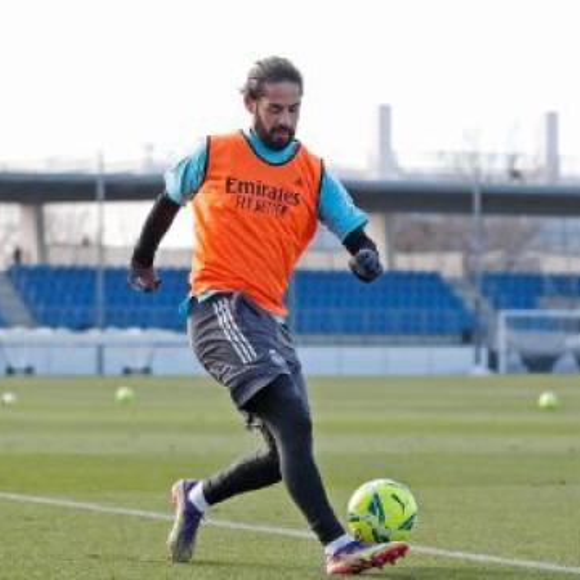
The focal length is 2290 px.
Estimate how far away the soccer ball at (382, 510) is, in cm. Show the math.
Opposite edges: (346, 510), (418, 510)
Actual size ≈ 29.9 cm
Size in the image = 418 - 346 = 72 px
Distance from the camera = focal length × actual size / size in the image = 2290 × 29.9 / 72 = 951.0 cm
